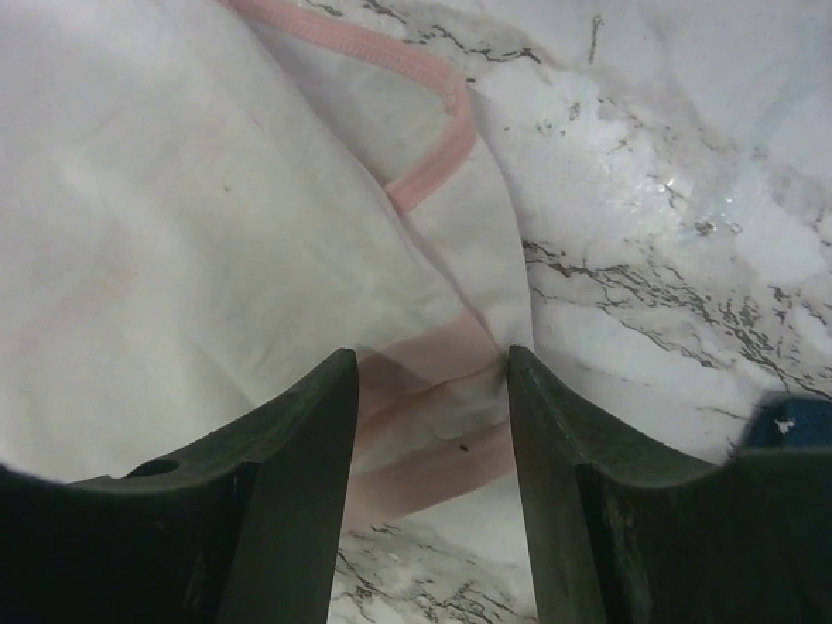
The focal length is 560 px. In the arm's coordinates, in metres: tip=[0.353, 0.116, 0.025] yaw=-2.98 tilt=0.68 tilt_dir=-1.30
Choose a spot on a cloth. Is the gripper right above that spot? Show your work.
Cloth: pixel (249, 185)
Spot straight below the gripper: (433, 353)
Gap right in the image ≈ -0.049 m
Gap up in the image ≈ 0.047 m
Image right, in the arm's axes = (cos(yaw), sin(yaw)) = (cos(-2.98), sin(-2.98)) = (-0.987, -0.161)
Image up, in the arm's axes = (-sin(yaw), cos(yaw)) = (0.161, -0.987)
Move = gap right * image right + gap up * image up = -0.049 * (-0.987, -0.161) + 0.047 * (0.161, -0.987) = (0.056, -0.038) m
Goal = tip + move = (0.353, 0.116) + (0.056, -0.038) = (0.409, 0.078) m
Distance to move = sqrt(0.056^2 + (-0.038)^2) = 0.068 m
Lined up (within 0.02 m)? 0.068 >= 0.02, so no
